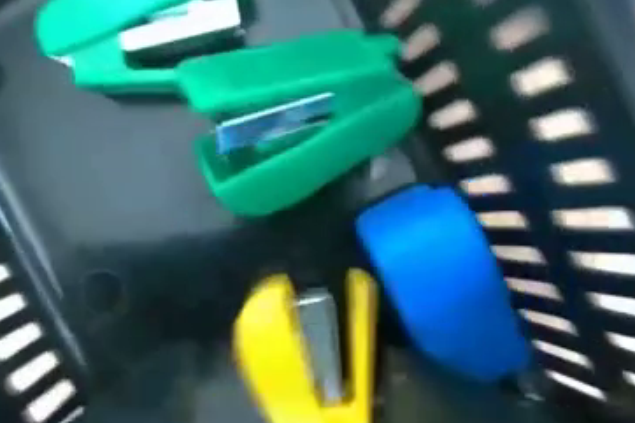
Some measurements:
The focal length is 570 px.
Find the left/right offset of the yellow stapler relative to the tips of the gripper.
=> right: 0.3 cm
What's the distance to the yellow stapler from the camera position?
=> 10.9 cm
State the up/down offset of the yellow stapler from the gripper's pointing line in the gripper's own frame.
=> down: 0.5 cm
